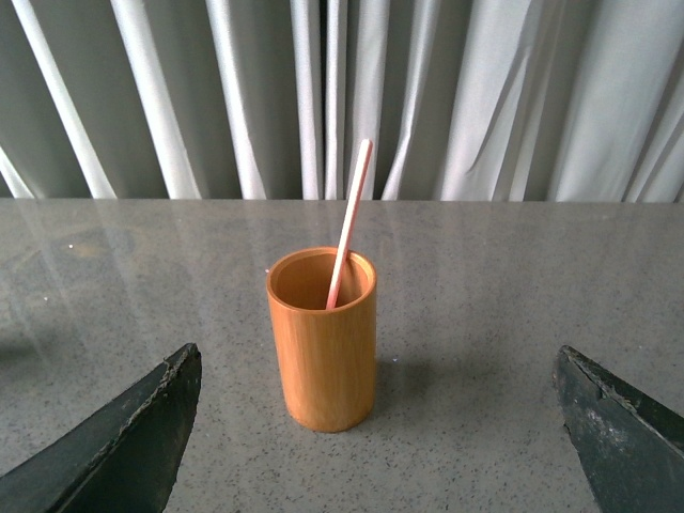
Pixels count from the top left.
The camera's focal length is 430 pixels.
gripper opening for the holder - 7.3 centimeters.
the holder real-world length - 14.9 centimeters.
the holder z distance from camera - 28.9 centimeters.
